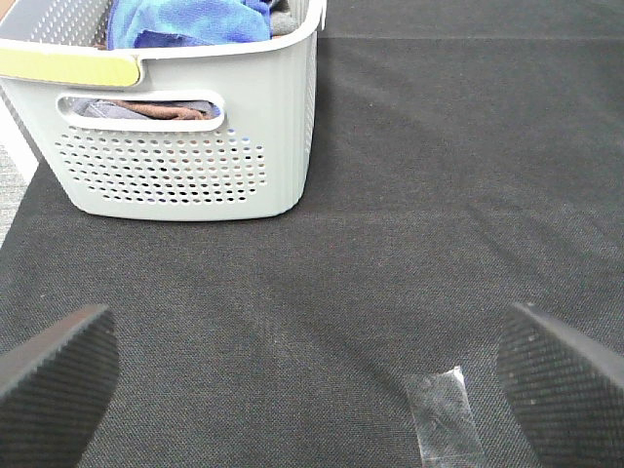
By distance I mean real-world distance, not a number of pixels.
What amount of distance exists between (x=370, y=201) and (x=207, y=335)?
0.205 m

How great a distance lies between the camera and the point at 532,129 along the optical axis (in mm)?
555

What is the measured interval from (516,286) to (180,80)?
0.320 metres

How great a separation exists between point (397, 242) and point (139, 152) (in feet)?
0.785

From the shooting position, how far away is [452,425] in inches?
13.50

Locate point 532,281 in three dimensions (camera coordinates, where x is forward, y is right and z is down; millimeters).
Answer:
(422, 194, 60)

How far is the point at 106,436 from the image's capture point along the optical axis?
0.339 m

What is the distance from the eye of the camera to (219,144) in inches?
15.02

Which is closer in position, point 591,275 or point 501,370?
point 501,370

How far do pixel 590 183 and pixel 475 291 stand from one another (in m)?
0.193

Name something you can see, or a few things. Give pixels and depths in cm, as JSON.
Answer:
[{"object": "basket", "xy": [186, 146], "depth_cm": 38.2}, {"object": "towel", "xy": [190, 19], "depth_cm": 54.1}]

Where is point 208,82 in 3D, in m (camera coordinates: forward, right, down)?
(0.332, -0.070, -0.090)

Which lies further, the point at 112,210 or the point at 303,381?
the point at 112,210

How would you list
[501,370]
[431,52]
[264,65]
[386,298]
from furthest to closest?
[431,52] → [386,298] → [264,65] → [501,370]

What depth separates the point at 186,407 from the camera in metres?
0.352

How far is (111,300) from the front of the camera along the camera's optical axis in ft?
1.346

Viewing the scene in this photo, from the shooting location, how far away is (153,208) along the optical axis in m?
0.442

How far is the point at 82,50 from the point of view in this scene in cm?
31.5
